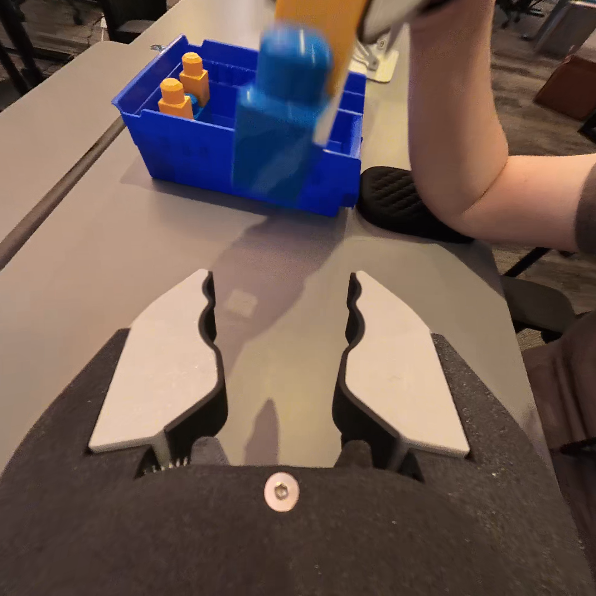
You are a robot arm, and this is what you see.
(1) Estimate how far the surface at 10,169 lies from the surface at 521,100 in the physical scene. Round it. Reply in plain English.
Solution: The estimated distance from the surface at 10,169 to the surface at 521,100 is 335 centimeters.
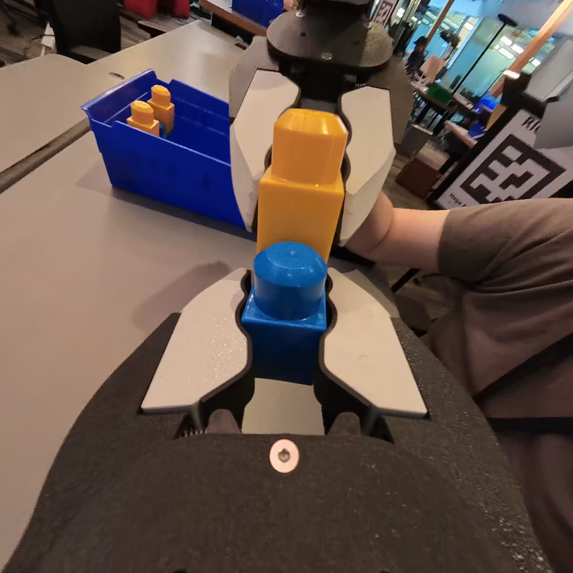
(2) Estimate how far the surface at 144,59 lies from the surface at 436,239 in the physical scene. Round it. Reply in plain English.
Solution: The estimated distance from the surface at 144,59 to the surface at 436,239 is 98 centimeters.
